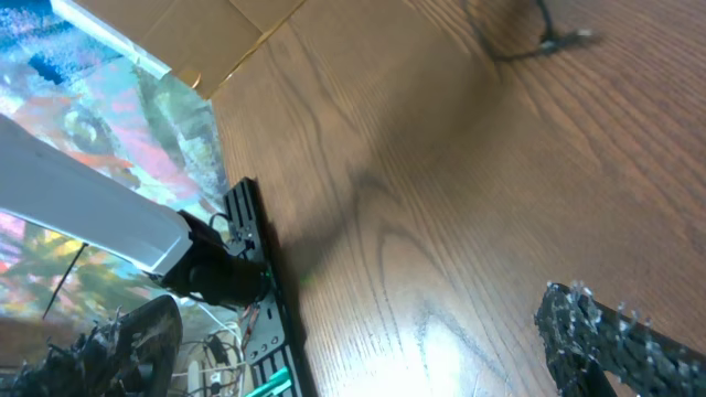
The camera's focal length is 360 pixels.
**Give me the difference in range between the cardboard box seen at (209,33) and the spot at (463,164), the first being farther. In cm, please. Roughly is fine.**
36

**Compute the depth difference, the spot at (398,206) minus the spot at (484,250). In cm, please. Roughly is fine.**
8

**The spot at (254,139) — depth? In cm, please. Roughly is fine.**
69

**In this picture, how far from the camera is the spot at (285,75)? In cm, please. Roughly is fine.**
71

**Need depth of the spot at (644,322) from the camera. In cm, please. Roughly is fine.**
28

**Quick one: depth of the spot at (618,171)? In cm, please. Roughly is fine.**
33

